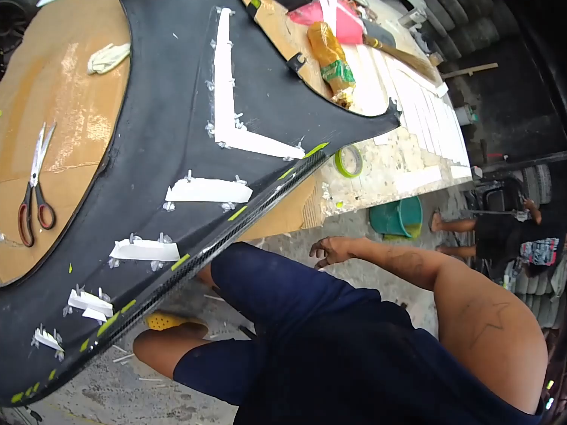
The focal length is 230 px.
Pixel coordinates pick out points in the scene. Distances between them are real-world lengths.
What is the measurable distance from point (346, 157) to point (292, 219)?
24.1cm

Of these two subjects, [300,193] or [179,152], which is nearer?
[179,152]

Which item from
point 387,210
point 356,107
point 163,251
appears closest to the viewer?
point 163,251

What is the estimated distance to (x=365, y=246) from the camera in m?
0.484

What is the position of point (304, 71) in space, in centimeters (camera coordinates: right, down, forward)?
(5.9, -37.3, 53.0)

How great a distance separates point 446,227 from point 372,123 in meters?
1.842

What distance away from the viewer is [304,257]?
3.705 ft

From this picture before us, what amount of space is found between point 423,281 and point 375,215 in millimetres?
1050

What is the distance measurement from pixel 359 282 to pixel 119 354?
4.447 ft

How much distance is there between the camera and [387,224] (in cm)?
127.2

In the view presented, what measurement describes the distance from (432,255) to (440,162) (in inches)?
29.41

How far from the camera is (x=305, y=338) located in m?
0.395

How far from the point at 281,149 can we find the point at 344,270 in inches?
40.08

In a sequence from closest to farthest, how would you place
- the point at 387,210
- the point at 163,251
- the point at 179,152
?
the point at 163,251, the point at 179,152, the point at 387,210

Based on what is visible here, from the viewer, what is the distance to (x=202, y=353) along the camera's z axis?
0.410 metres

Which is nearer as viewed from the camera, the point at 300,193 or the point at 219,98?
the point at 219,98

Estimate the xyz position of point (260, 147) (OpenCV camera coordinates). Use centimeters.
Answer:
(-4.2, -12.3, 42.0)

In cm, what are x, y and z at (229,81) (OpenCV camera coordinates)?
(-11.3, -27.9, 42.4)

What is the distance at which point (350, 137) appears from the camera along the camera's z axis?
1.492ft

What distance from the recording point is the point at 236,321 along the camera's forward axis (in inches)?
37.41

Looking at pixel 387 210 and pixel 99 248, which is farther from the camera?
pixel 387 210

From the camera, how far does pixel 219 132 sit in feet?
1.367

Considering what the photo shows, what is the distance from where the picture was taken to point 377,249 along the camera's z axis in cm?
45.6
